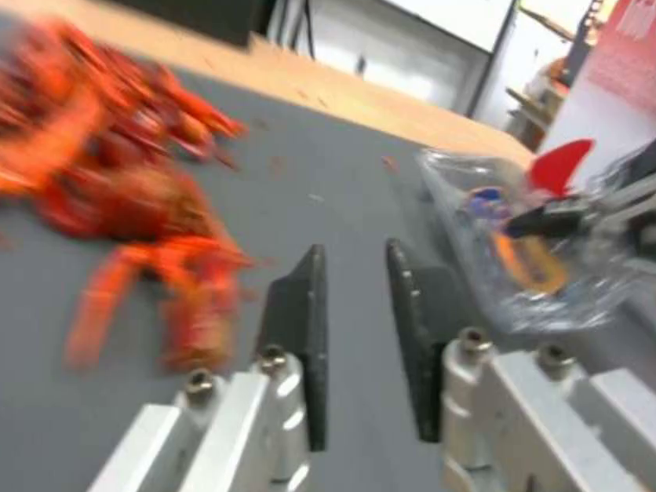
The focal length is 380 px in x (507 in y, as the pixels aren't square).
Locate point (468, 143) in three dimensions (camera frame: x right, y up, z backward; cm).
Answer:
(25.6, 14.0, -69.3)

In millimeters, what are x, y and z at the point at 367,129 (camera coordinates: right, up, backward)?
(54, 120, -520)

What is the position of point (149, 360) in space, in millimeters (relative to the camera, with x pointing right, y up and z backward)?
(-78, -38, -166)

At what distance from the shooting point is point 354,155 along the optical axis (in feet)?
1.405

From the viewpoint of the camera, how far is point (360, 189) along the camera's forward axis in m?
0.373

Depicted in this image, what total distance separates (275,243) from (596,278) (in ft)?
0.775

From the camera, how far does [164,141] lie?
0.286 meters

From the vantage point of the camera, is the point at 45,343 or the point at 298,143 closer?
the point at 45,343

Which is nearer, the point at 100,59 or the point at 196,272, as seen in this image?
the point at 196,272

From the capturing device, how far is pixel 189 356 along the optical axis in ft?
0.524

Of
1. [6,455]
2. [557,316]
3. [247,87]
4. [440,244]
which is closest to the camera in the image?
[6,455]

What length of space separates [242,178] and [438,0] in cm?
279.9

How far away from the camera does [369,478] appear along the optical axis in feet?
0.549

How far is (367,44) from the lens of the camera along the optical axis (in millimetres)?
2964

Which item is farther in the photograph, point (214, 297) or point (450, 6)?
point (450, 6)

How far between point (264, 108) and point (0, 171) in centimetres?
27.9

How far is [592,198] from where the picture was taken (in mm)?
281

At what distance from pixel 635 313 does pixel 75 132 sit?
530 mm

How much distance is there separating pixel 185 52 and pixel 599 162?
50.3cm

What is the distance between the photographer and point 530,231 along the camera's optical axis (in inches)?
11.91

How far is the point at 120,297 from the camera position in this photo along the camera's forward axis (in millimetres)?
183

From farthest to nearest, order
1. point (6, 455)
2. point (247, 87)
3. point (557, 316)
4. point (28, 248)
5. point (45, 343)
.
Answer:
point (247, 87), point (557, 316), point (28, 248), point (45, 343), point (6, 455)

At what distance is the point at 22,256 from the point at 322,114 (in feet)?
1.203
